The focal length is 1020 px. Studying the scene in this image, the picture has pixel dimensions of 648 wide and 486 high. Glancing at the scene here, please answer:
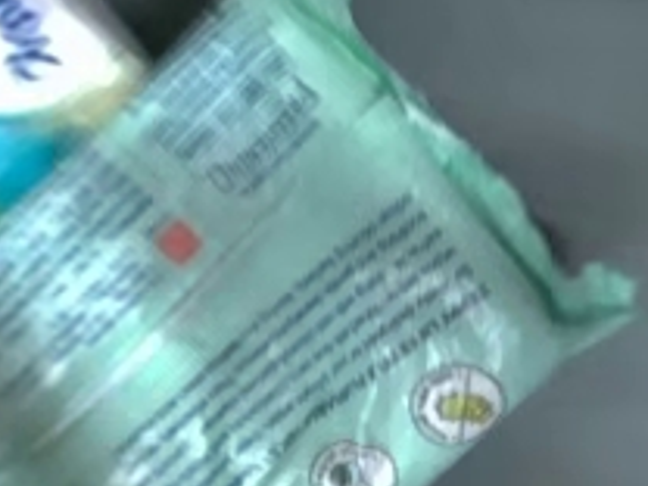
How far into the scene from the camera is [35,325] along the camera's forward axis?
14.2cm

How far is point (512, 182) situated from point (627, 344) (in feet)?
0.107

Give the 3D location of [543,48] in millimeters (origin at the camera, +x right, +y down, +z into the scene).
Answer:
(35, -31, 165)

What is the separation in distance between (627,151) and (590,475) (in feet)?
0.175

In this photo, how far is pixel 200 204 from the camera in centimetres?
14.0

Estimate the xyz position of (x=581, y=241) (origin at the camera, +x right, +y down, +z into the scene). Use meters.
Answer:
(0.041, 0.000, 0.167)

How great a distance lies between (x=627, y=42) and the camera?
0.539 feet

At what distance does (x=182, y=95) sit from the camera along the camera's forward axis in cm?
14.0

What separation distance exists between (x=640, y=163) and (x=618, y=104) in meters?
0.010

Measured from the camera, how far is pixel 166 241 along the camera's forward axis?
0.140m

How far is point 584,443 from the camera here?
0.169 meters

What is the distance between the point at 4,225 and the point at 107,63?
1.09 inches

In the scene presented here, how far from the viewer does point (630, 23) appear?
16.4 centimetres

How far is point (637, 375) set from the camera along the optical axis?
168 mm

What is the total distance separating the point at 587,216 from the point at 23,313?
0.295 ft

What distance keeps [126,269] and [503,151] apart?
65 millimetres

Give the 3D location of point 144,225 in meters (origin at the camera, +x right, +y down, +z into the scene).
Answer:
(-0.025, -0.002, 0.140)

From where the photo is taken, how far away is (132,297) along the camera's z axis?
0.140 meters
